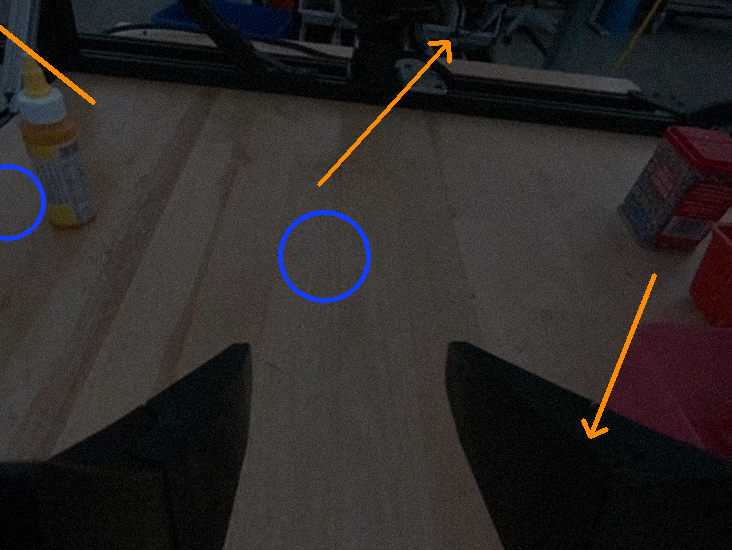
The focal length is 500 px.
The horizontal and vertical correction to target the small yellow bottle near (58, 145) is 0.17 meters left and 0.02 meters up.
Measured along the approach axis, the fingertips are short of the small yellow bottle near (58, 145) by 0.24 meters.
